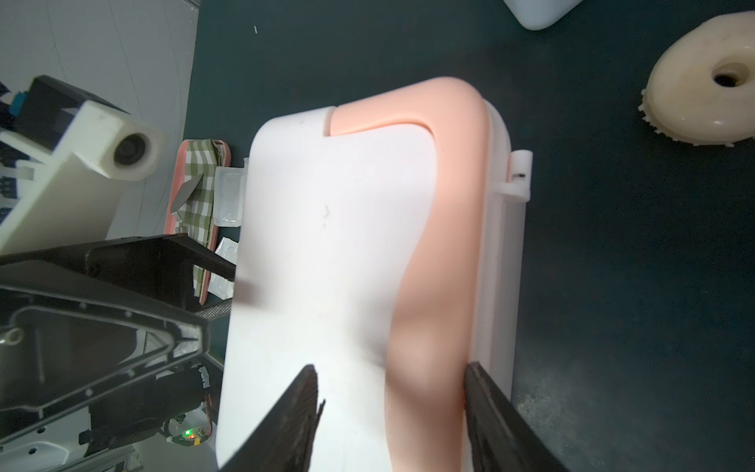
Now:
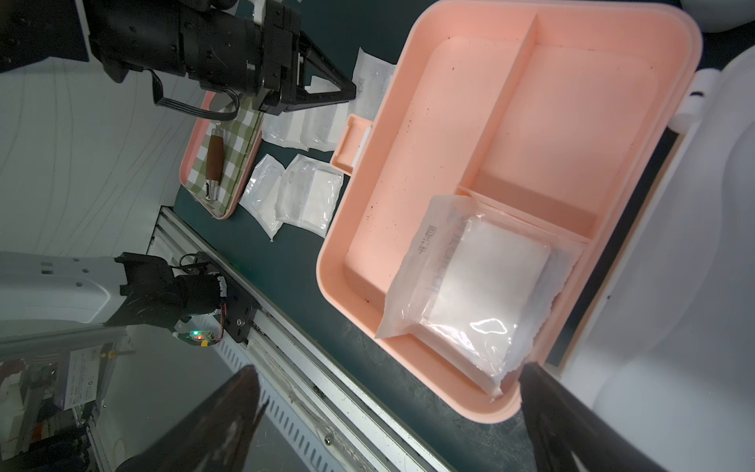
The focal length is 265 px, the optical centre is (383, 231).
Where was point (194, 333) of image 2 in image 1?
[186, 433]
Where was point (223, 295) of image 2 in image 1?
[206, 386]
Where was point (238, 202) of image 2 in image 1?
[207, 289]
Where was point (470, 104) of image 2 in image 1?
hidden
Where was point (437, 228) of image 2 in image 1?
hidden
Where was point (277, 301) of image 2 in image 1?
hidden
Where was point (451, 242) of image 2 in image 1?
hidden
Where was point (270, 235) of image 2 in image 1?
hidden
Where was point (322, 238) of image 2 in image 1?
hidden
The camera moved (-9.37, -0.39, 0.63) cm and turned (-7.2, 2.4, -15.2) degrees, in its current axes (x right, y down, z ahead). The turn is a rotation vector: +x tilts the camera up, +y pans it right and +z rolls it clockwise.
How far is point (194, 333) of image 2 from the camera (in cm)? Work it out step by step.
In image 1: (186, 433)
Lens distortion: small, but non-square pixels can throw off triangulation
Estimated depth ~ 46.7 cm
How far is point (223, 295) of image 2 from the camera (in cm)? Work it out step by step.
In image 1: (206, 386)
Lens distortion: small, but non-square pixels can throw off triangulation
Estimated depth ~ 44.9 cm
